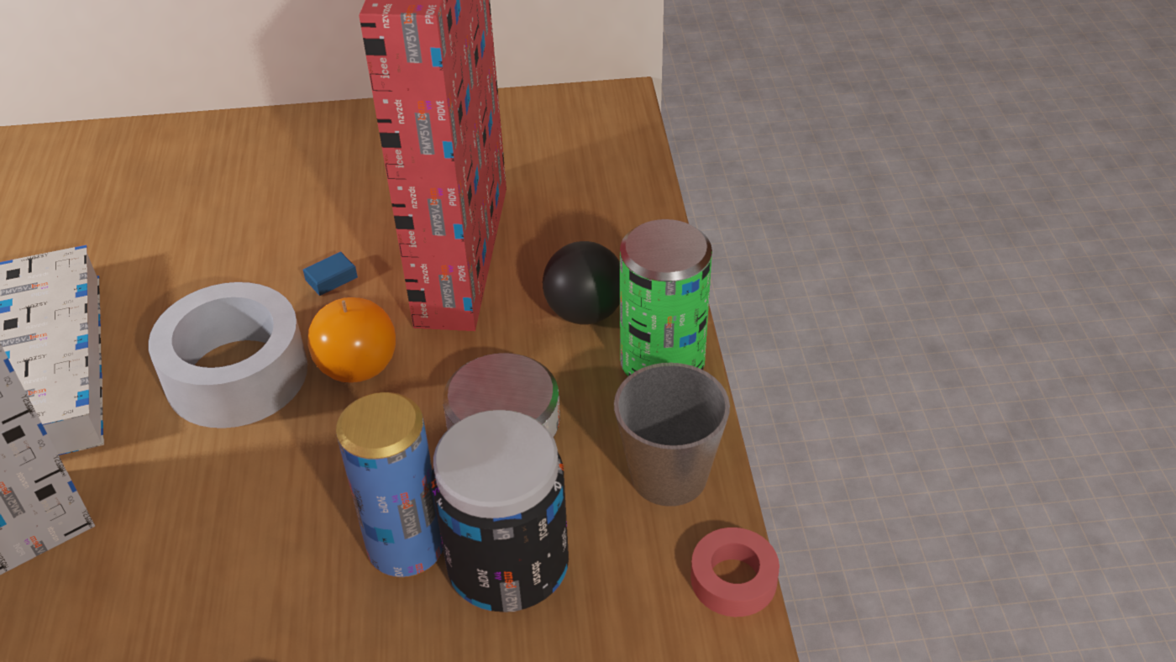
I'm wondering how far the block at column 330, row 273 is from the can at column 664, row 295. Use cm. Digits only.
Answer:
31.2
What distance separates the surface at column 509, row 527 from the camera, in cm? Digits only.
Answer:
72.8
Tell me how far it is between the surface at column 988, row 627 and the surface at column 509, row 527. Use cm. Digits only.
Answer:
100.0
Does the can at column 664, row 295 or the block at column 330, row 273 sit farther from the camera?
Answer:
block
